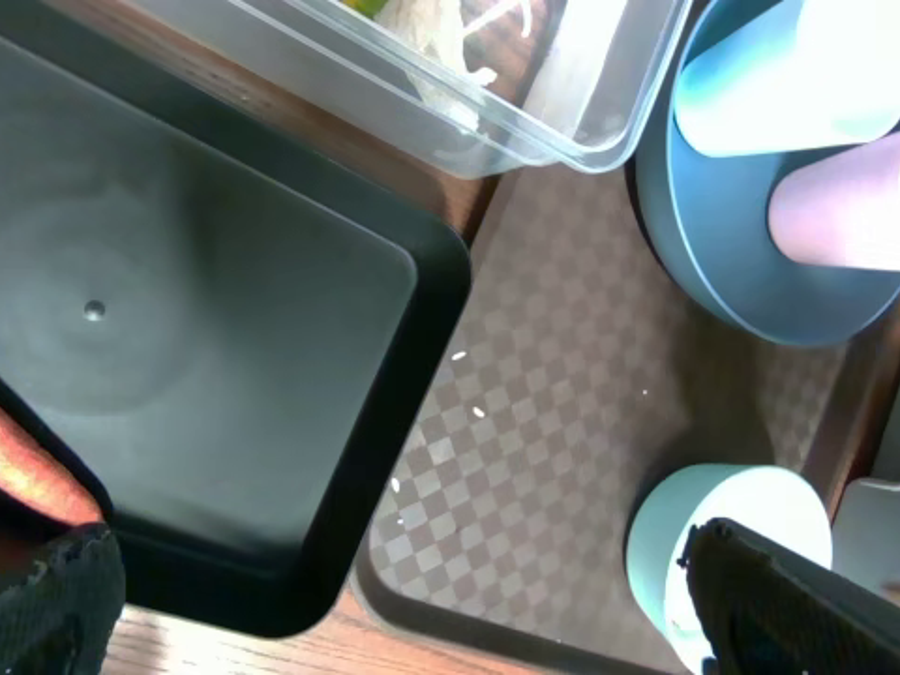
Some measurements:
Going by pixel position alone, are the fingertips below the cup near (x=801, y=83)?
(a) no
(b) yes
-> b
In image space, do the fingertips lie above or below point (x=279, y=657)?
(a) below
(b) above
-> b
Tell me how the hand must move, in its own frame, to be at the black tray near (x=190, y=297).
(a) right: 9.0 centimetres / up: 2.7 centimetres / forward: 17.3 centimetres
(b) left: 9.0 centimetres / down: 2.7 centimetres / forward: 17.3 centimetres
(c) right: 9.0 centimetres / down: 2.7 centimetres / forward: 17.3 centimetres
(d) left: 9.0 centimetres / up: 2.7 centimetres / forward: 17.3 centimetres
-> b
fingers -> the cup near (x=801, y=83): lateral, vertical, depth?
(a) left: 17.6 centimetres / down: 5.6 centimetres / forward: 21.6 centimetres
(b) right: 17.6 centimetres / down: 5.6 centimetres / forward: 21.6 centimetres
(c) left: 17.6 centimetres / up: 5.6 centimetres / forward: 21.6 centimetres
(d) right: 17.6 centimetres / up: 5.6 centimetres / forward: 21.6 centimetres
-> d
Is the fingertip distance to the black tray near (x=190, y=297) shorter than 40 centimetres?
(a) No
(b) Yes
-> b
